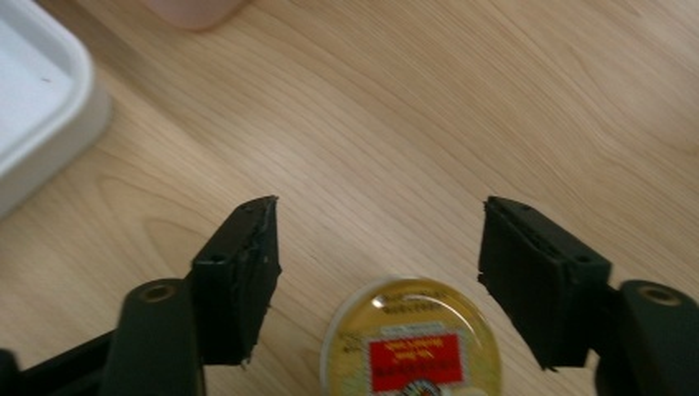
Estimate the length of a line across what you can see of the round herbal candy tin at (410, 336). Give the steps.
True span: about 6.4 cm
Edge pixels: (327, 336), (492, 336)
Apparent span = 492 - 327 = 165 px
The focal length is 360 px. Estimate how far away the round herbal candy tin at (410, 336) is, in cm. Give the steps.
Depth = focal length * true span / apparent span = 360 * 6.4 / 165 = 14.0 cm
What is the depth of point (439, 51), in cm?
19.9
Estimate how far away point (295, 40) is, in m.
0.19
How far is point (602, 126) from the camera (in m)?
0.20
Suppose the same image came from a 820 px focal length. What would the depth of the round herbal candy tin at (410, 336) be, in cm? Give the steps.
Depth = focal length * true span / apparent span = 820 * 6.4 / 165 = 31.8 cm
